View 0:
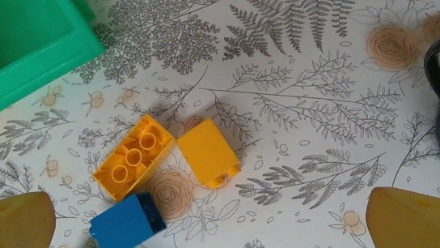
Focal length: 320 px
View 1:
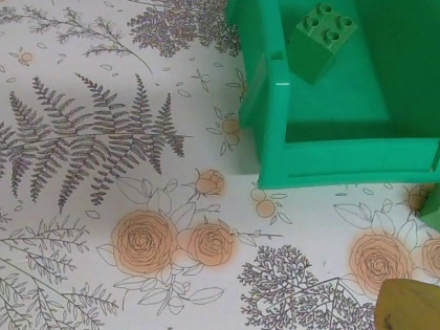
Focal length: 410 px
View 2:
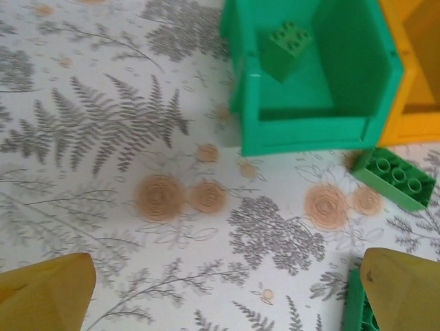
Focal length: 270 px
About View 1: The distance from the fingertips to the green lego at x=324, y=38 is 0.231 m.
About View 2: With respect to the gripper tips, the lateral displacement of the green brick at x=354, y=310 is 0.098 m to the right.
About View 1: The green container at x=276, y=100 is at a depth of 0.211 m.
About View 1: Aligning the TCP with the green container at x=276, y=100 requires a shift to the right.
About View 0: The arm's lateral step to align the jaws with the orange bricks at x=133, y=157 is 0.058 m to the left.
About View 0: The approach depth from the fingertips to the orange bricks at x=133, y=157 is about 0.132 m.
